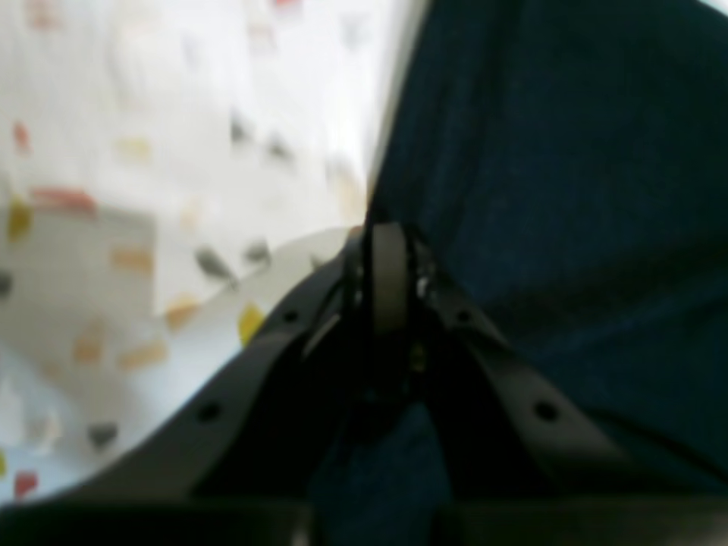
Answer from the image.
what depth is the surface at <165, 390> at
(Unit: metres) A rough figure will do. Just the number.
0.12
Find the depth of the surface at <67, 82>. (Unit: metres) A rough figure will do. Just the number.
0.10
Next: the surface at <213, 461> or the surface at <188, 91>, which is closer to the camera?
surface at <213, 461>
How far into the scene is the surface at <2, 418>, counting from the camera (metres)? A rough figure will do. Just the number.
0.11
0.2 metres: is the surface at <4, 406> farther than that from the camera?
No
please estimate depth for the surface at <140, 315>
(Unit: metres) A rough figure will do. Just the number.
0.11
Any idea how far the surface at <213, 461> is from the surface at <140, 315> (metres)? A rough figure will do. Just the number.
0.07
